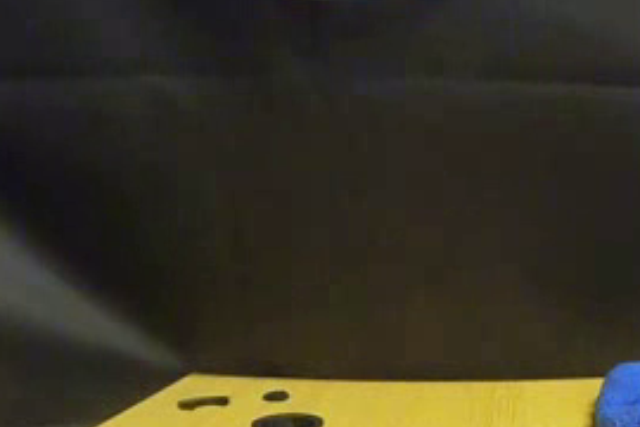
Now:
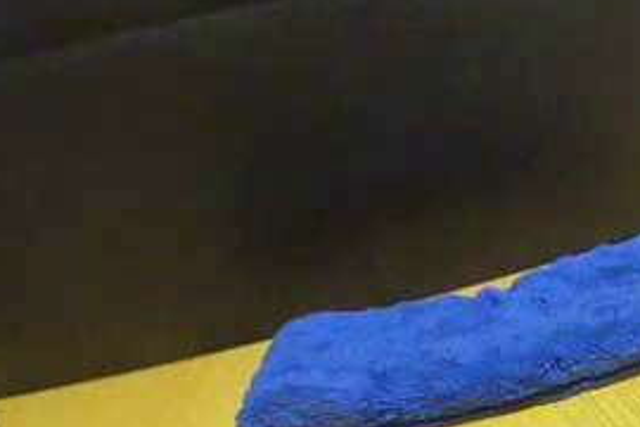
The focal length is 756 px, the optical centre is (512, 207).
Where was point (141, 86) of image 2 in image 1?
[559, 132]
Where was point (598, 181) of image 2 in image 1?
out of view
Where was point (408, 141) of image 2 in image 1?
out of view
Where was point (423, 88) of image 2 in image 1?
out of view
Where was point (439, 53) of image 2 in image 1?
out of view
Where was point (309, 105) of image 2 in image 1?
out of view
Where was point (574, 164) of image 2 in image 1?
out of view
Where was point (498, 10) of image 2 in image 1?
out of view
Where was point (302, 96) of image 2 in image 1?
out of view
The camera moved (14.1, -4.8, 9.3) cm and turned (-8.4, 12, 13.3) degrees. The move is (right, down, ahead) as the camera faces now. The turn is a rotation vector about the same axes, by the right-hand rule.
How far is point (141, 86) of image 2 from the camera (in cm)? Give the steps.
Match in image 1: (559, 132)
Lens distortion: too large to triangulate
Depth ≈ 45.9 cm
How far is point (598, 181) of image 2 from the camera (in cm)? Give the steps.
Match in image 1: out of view, so can't triangulate
Depth ≈ 58.2 cm
